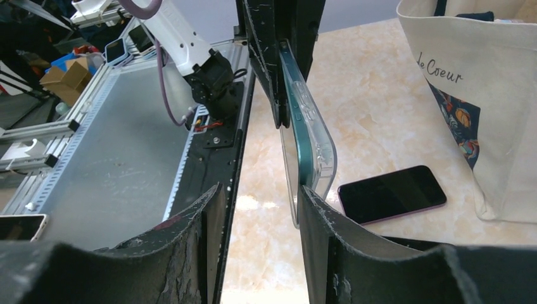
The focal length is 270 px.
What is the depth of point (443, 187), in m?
0.408
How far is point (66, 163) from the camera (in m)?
0.692
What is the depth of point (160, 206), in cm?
53.2
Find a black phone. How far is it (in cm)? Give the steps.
Location: (398, 193)
Edge pixels: (343, 207), (438, 183)
Size in pixels = √((438 - 343)² + (207 - 183)²) = 98 px
Real size ≈ 14.5 cm
Depth = focal length × real size / size in pixels = 270 × 14.5 / 98 = 39.9 cm
